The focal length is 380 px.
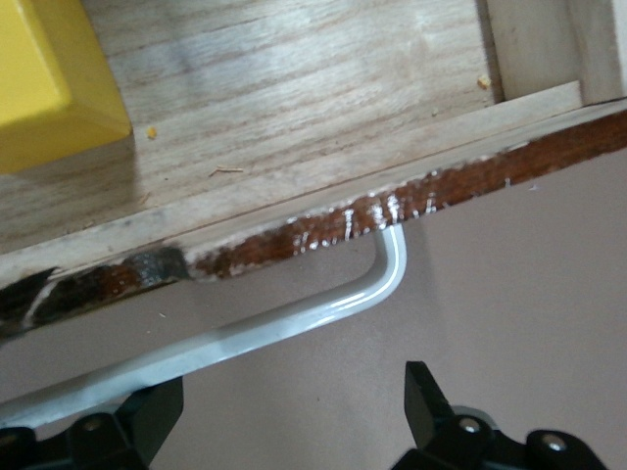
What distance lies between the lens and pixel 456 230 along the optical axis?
28.8 centimetres

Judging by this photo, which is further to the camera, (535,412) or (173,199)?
(535,412)

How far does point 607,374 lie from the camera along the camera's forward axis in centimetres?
31.9

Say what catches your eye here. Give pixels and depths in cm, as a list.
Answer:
- drawer (294, 108): 14.5 cm
- handle (294, 313): 13.1 cm
- yellow block (44, 88): 9.0 cm

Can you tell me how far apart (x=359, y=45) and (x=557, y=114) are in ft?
0.244

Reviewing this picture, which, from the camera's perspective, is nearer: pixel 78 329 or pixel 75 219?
pixel 75 219

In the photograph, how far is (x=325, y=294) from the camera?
0.452ft

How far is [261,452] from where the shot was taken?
279 millimetres

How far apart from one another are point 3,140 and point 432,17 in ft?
0.492

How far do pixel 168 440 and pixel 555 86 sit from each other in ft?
0.996

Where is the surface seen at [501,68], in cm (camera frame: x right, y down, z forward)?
(7.4, -6.8, 15.0)

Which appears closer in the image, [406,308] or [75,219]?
[75,219]

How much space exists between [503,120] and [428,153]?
30 mm

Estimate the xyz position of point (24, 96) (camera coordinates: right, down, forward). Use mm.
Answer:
(-69, -34, 89)

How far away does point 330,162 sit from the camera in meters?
0.115

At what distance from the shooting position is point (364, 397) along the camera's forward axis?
0.288 meters

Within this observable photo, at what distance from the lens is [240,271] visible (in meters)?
0.090

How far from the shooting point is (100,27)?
0.131 metres
